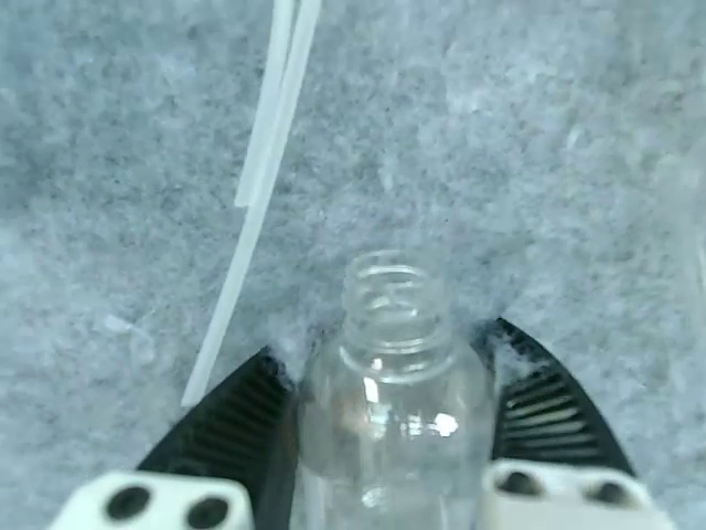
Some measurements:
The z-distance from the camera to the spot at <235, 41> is 4 in.
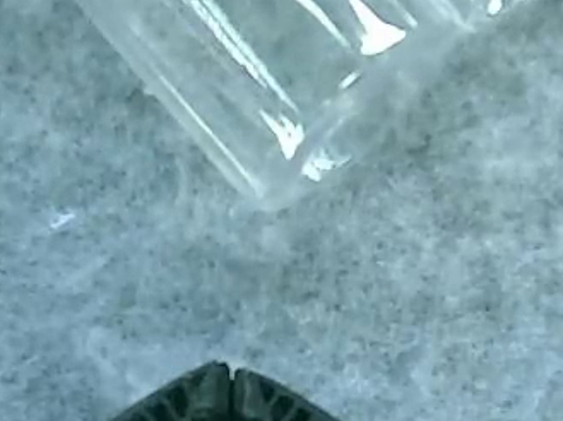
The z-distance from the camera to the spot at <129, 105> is 6 in.
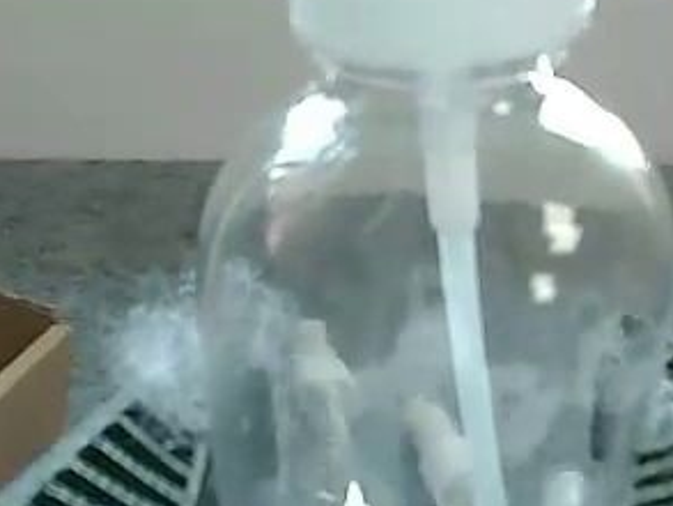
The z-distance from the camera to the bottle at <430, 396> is 4 in.
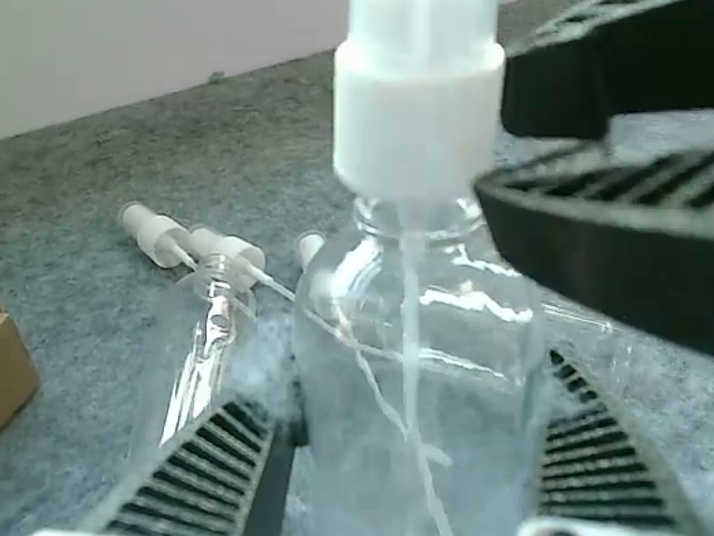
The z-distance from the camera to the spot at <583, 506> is 3 in.
